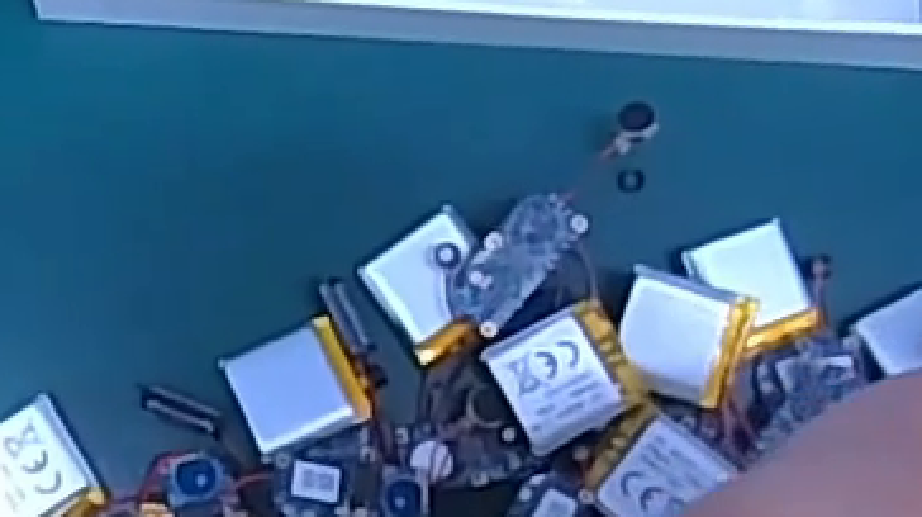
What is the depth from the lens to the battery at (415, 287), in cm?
26.9
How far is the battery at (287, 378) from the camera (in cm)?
26.4
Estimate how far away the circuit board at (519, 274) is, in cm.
26.8
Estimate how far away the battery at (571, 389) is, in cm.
26.6
